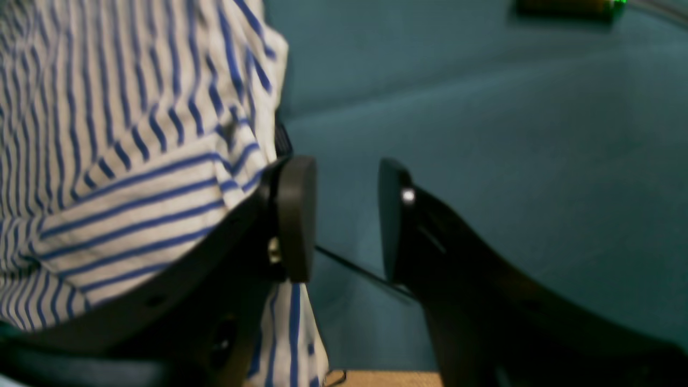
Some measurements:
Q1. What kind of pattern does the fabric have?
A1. It has dark blue stripes on a pale background.

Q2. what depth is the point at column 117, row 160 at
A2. 0.232 meters

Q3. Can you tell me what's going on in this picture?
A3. Two dark gripper fingers reach over a dark blue-green surface, with a rumpled striped cloth on the left and a dark object at the top right edge.

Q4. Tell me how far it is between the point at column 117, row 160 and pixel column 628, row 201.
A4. 0.341 meters

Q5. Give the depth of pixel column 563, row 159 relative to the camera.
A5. 0.161 meters

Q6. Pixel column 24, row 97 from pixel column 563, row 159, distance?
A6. 0.429 meters

